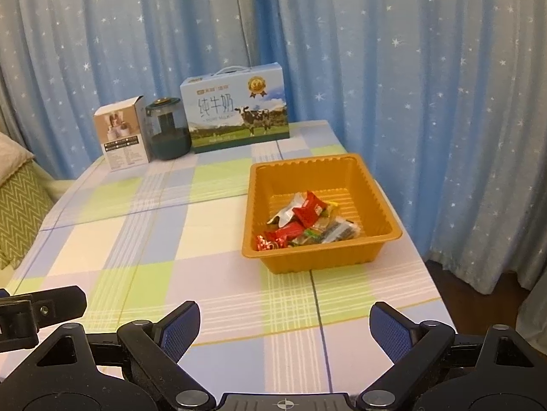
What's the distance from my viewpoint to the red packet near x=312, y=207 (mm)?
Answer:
Somewhere near 532 millimetres.
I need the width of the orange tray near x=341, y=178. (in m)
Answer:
0.216 metres or so.
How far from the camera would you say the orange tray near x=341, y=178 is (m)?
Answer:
About 0.625 metres from the camera.
